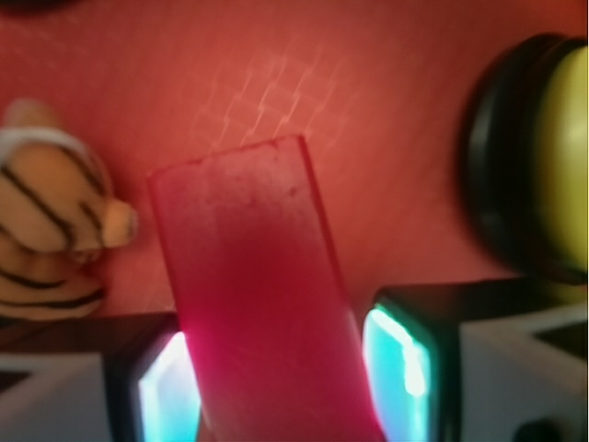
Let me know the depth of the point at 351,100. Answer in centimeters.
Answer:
Maybe 10.6 centimeters.
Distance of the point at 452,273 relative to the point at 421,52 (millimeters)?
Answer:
The distance is about 82 millimeters.
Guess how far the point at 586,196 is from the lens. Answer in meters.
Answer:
Somewhere near 0.071 meters.
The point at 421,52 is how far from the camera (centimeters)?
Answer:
Estimated at 10.5 centimeters.
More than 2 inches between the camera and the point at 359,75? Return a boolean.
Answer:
True
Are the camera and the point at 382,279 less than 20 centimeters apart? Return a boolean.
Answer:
True
